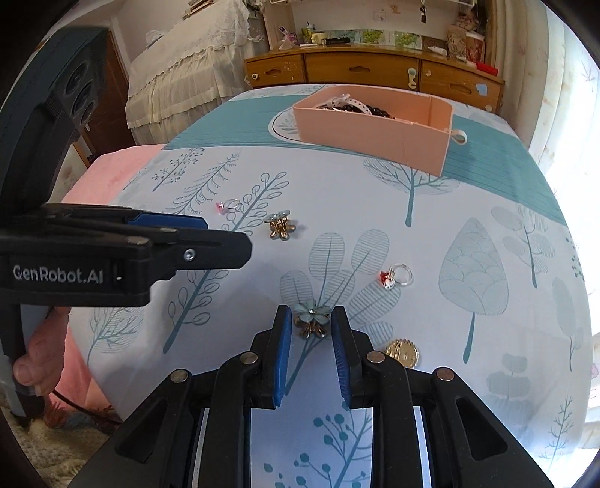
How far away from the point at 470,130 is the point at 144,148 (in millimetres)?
1169

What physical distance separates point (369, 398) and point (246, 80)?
1.347 metres

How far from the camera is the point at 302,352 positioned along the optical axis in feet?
0.400

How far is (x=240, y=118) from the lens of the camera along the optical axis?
351mm

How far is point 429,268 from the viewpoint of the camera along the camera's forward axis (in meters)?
0.139

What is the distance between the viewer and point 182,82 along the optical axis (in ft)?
3.035

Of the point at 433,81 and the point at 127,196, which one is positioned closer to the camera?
the point at 127,196

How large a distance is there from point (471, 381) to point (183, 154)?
0.435 m

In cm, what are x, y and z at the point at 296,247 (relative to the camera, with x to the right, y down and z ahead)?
(-1.0, -0.8, 16.4)

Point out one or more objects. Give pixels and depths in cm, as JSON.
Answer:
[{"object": "tree-print cloth", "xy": [469, 225], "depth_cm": 15.4}, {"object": "green-petalled flower charm", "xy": [313, 321], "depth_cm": 13.1}, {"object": "red stone", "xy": [396, 278], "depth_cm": 14.0}]

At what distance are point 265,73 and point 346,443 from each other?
1.279 metres

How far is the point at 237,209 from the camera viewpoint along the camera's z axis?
0.648 feet

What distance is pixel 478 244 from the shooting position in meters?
0.143

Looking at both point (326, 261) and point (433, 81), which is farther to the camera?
point (433, 81)

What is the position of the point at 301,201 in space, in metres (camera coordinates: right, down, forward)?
(-0.007, -0.048, 0.192)

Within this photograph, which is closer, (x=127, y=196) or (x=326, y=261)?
(x=326, y=261)

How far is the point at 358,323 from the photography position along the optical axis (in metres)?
0.127

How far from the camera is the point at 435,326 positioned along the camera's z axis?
11.7cm
